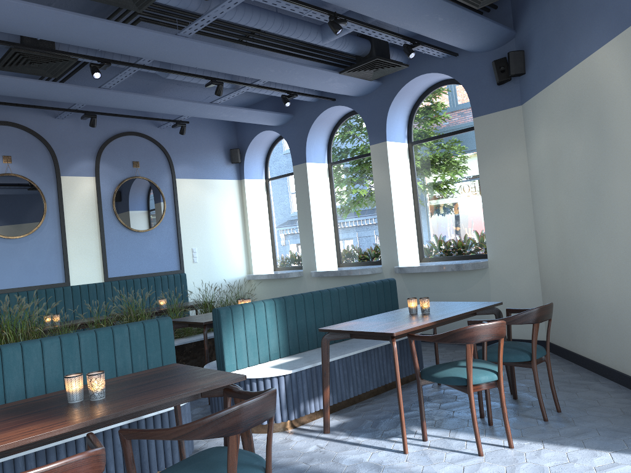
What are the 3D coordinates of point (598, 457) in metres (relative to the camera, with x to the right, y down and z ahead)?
(1.60, 1.26, 3.10)

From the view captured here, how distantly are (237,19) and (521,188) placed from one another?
349cm

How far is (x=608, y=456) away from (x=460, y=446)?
0.83 m

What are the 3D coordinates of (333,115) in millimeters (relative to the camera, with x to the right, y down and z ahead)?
(269, -1857, 8379)

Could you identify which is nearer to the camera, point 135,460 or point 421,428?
point 135,460

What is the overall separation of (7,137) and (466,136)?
5.98 m

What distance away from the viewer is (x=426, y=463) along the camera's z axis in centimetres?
325

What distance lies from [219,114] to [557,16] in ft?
15.1

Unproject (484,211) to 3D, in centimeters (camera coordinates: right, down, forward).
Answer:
(197, -29, 637)

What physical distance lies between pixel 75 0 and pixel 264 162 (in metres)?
5.02

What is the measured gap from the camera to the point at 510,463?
10.3 feet

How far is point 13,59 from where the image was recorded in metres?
5.33

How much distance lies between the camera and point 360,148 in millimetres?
8326

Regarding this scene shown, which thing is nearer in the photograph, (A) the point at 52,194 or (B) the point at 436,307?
(B) the point at 436,307

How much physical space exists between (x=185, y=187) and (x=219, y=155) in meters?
0.92

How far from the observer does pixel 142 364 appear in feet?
12.2

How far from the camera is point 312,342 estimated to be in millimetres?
4816

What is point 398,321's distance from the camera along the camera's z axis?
13.0 ft

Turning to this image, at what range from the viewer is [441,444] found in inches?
139

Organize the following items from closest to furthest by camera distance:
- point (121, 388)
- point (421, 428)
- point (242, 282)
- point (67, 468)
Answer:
point (67, 468) → point (121, 388) → point (421, 428) → point (242, 282)

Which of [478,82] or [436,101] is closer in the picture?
[478,82]

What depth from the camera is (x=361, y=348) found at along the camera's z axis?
4.67 meters

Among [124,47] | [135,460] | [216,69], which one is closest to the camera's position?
[135,460]
